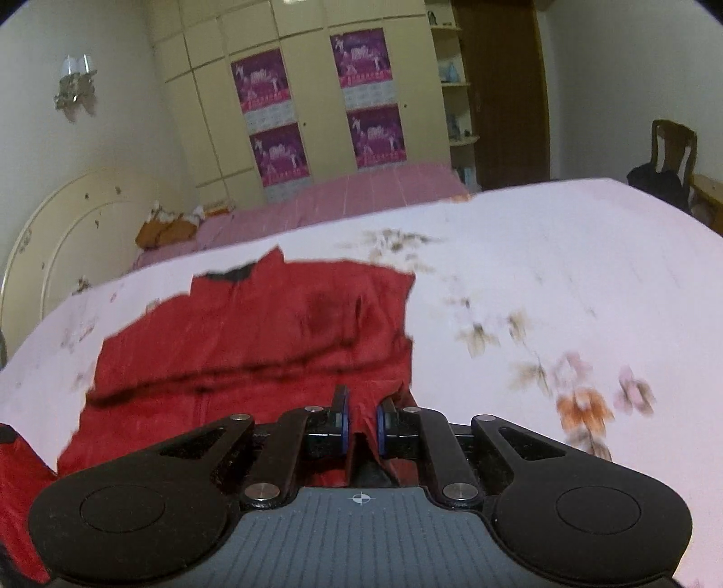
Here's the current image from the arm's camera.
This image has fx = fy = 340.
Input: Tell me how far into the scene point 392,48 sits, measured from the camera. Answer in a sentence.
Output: In this image, the depth of point 392,48 is roughly 1.88 m.
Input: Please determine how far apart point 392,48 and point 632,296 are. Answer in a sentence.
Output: The actual distance between point 392,48 and point 632,296 is close to 2.42 m.
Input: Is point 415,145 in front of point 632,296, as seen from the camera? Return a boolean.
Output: False
